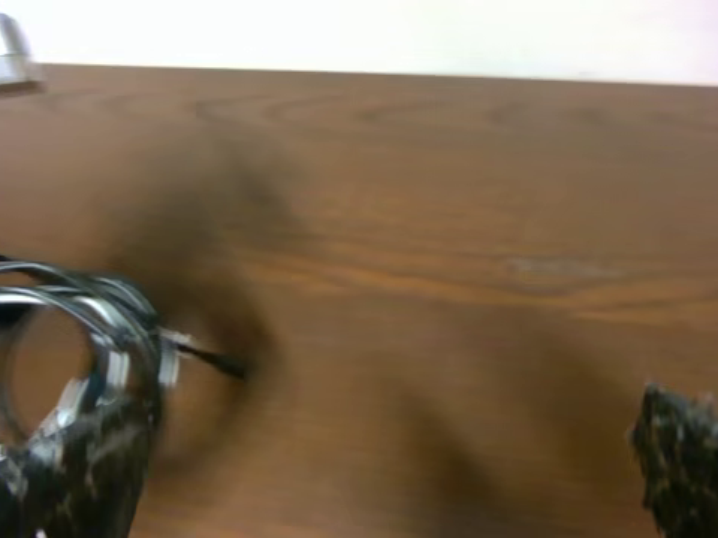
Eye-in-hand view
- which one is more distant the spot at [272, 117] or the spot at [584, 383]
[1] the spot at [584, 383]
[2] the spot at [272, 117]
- 2
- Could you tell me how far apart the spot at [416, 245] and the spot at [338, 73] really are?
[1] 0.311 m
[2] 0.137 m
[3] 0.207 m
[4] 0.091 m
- 1
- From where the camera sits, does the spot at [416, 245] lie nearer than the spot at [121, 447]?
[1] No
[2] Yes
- 1
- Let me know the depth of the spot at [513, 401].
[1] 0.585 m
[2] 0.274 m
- 2
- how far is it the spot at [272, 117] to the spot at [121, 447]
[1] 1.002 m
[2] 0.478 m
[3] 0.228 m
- 2
